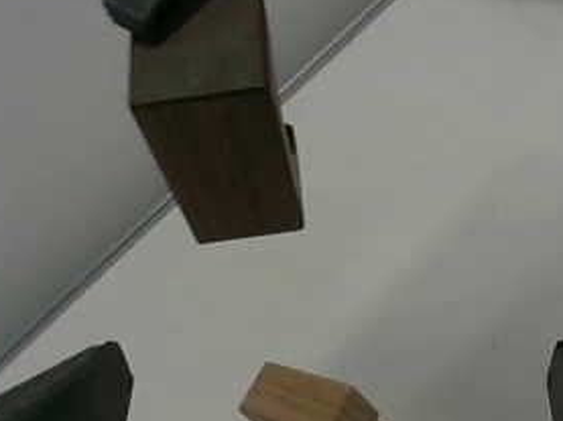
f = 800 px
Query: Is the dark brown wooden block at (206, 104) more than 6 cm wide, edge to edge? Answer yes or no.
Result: No
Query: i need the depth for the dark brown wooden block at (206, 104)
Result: ~16.5 cm
